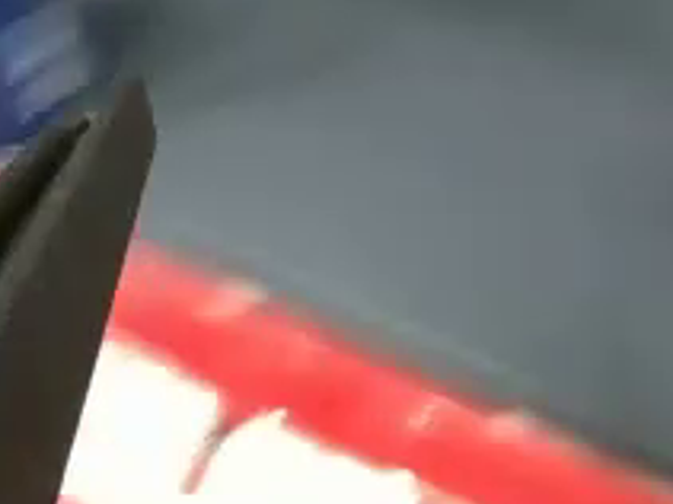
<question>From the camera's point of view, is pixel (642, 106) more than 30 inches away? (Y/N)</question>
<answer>N</answer>
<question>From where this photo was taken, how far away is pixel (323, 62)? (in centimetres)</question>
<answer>37.4 centimetres</answer>
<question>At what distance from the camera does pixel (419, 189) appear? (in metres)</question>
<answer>0.343 metres</answer>
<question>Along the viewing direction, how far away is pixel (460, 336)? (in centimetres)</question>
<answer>31.4 centimetres</answer>
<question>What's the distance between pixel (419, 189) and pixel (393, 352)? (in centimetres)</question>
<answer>5.9 centimetres</answer>
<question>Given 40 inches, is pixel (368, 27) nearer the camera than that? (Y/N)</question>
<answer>Y</answer>
